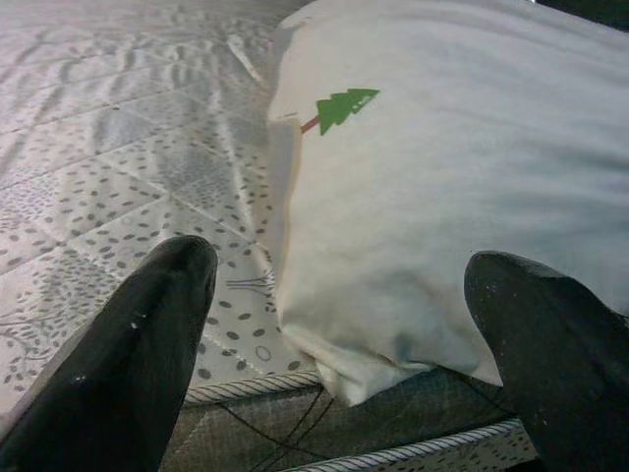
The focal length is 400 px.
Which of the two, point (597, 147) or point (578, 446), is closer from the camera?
point (578, 446)

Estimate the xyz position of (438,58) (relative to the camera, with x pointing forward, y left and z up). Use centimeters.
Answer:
(26.9, -8.1, 11.9)

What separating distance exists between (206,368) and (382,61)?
242 millimetres

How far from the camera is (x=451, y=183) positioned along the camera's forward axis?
20.1 centimetres

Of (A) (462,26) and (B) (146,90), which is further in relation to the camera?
(B) (146,90)

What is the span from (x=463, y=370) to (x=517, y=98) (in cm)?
16.1

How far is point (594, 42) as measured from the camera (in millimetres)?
266

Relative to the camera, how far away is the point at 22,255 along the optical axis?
11.25 inches

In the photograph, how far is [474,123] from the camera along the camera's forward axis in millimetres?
218

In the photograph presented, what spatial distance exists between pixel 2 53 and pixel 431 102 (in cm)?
67.5

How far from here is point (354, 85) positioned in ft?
0.94

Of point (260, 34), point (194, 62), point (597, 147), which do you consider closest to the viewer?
point (597, 147)

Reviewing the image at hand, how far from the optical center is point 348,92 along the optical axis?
0.923 ft

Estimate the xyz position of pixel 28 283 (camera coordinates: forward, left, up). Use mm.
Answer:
(267, 196, -33)

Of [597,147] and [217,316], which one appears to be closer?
[597,147]

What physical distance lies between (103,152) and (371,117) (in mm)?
301

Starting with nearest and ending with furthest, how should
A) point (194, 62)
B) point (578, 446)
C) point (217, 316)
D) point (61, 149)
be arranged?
1. point (578, 446)
2. point (217, 316)
3. point (61, 149)
4. point (194, 62)

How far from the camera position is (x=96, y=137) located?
43.2 cm

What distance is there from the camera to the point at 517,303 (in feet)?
0.26

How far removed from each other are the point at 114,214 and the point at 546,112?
0.32 meters

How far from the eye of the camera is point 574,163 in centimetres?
20.0

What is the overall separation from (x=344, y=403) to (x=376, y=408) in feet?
0.08

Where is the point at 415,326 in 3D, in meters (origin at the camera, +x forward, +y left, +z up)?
(0.218, -0.053, -0.050)
